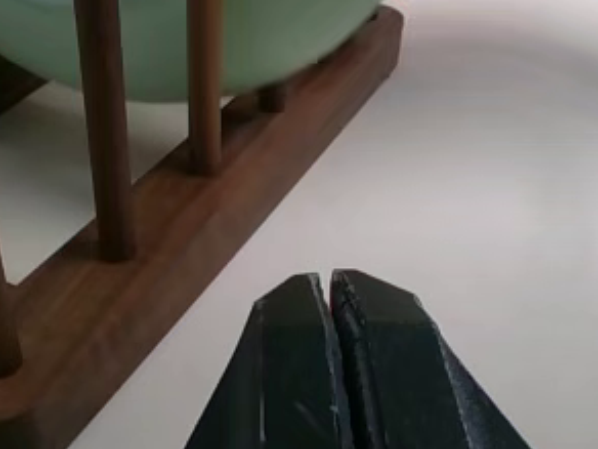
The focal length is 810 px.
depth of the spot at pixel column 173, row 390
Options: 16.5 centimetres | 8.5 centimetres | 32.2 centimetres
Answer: 16.5 centimetres
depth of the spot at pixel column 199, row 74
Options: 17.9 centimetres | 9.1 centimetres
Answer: 17.9 centimetres
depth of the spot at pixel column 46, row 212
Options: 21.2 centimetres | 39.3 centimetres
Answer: 21.2 centimetres
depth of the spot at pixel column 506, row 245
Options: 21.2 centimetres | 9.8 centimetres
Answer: 21.2 centimetres
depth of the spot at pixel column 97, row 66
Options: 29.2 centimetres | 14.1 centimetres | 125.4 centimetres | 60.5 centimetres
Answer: 14.1 centimetres
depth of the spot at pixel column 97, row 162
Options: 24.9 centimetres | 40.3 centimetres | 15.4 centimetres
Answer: 15.4 centimetres
